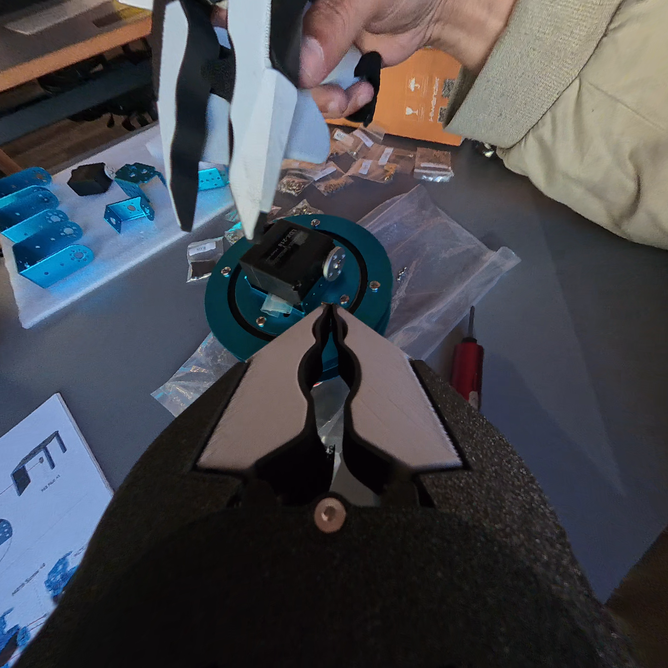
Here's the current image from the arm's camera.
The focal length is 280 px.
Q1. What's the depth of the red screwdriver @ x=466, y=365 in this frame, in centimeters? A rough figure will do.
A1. About 20 cm from the camera.

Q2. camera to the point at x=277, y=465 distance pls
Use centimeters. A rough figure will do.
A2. The camera is 7 cm from the point at x=277, y=465.

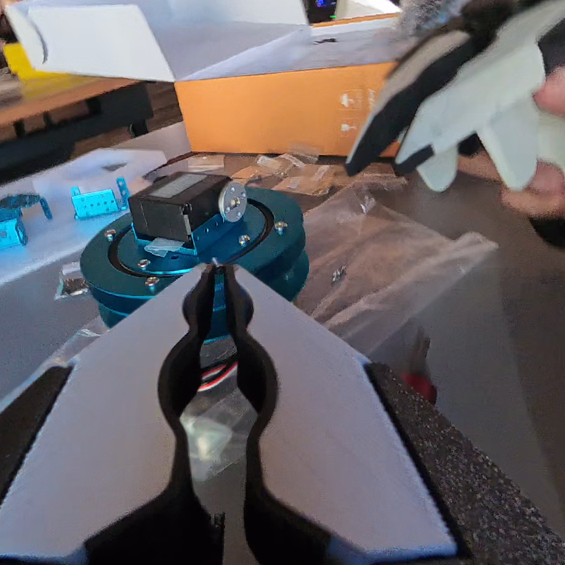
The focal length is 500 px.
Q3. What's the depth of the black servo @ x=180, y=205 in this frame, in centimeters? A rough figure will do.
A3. About 23 cm from the camera.

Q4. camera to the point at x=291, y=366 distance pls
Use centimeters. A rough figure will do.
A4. The camera is 10 cm from the point at x=291, y=366.

